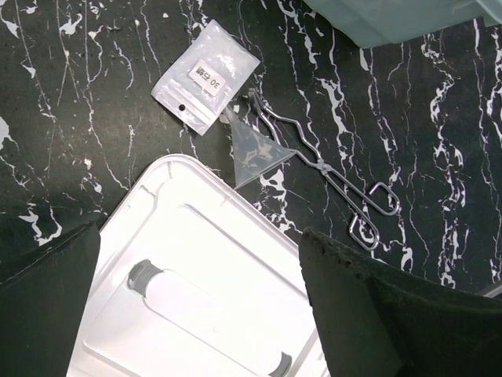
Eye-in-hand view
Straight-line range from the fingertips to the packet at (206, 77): 192 millimeters.
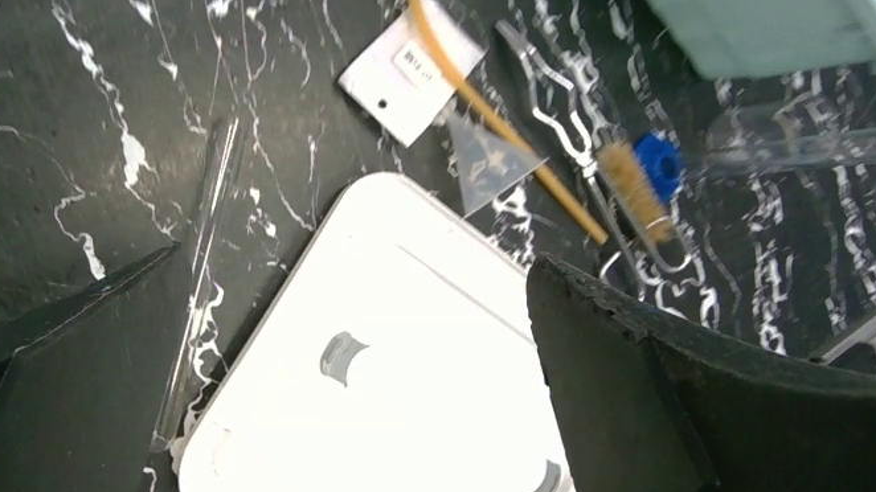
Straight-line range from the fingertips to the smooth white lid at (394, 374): 224 millimeters.
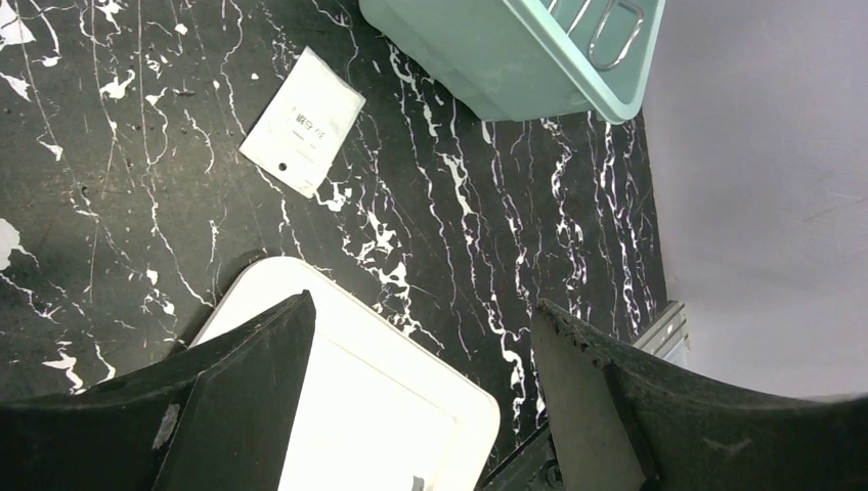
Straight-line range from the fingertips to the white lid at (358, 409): 235 millimeters.
